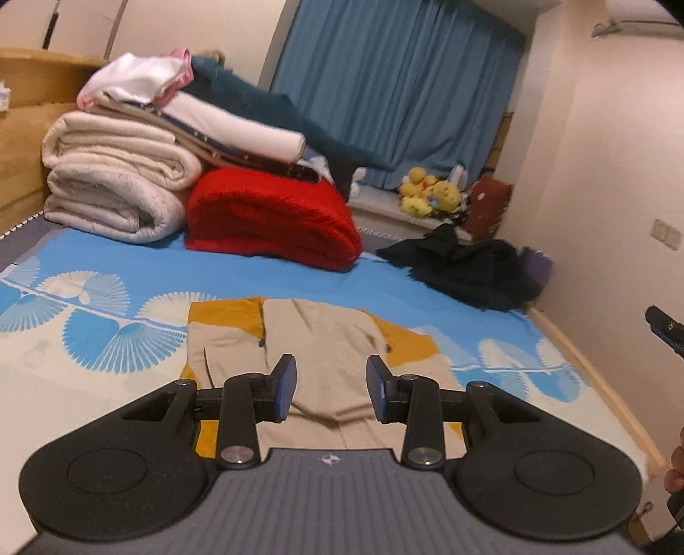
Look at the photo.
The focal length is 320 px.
**So how far is point (502, 132) from point (518, 416)? (in cm) Answer in a sentence.**
Point (502, 132) and point (518, 416) are 265.7 centimeters apart.

**What is the true 3D distance from point (325, 127) to the blue sheet seen at (128, 273)? (in cm) Answer in a sentence.**
The estimated distance from the blue sheet seen at (128, 273) to point (325, 127) is 172.5 centimeters.

**What's the distance from my viewpoint to the blue curtain seen at (385, 86)? (in cm) Answer in a sentence.**
Looking through the camera, the blue curtain seen at (385, 86) is about 191.4 centimeters away.

**How far is the folded red blanket from me, looking through this camera? (in cm) Answer in a sentence.**
From the viewpoint of this photo, the folded red blanket is 97.8 centimeters away.

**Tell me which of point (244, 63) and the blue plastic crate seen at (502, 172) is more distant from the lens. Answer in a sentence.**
I can't see the blue plastic crate here.

